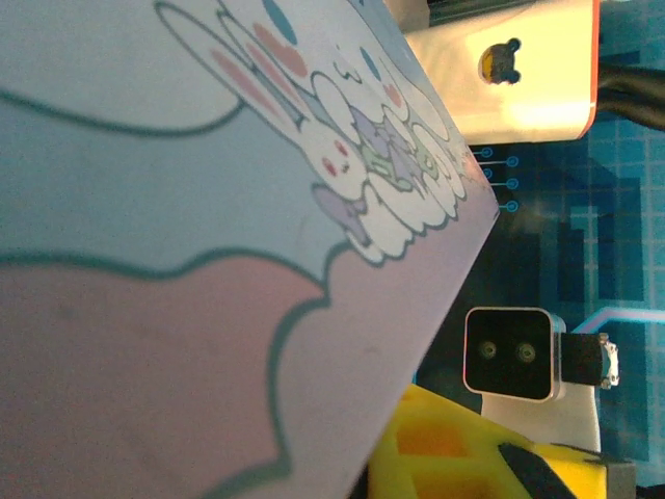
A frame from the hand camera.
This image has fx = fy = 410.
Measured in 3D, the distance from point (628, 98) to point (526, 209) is nine inches.
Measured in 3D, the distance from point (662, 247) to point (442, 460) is twenty-five inches.
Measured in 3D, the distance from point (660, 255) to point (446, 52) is sixteen inches.
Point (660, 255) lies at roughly twenty-one inches from the camera.
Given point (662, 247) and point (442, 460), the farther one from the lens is point (662, 247).
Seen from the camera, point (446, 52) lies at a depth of seventeen inches.
